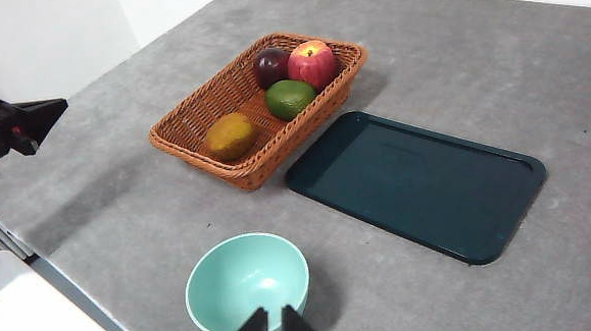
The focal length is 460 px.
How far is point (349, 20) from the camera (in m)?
0.837
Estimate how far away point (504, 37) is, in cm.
69.7
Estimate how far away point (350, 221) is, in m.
0.527
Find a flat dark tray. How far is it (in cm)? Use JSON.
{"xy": [416, 183], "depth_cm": 53.8}
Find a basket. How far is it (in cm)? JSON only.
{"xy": [259, 106], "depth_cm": 70.0}
